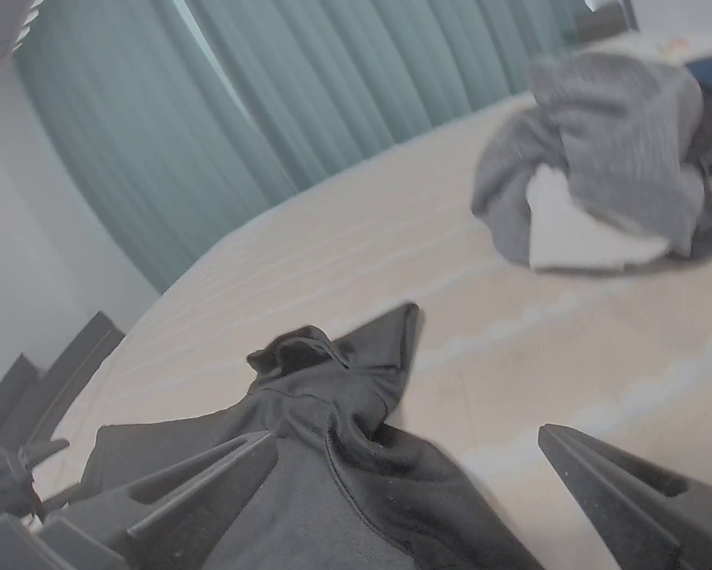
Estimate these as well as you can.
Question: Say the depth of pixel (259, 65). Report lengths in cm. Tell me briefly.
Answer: Estimated at 115.2cm.

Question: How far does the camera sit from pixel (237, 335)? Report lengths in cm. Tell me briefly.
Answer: 38.1cm from the camera.

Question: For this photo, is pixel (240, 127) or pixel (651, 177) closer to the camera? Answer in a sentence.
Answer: That's pixel (651, 177).

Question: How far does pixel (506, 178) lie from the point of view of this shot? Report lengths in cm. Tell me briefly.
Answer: Roughly 23.9cm.

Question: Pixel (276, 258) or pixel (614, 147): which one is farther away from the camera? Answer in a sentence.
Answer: Pixel (276, 258) is deeper.

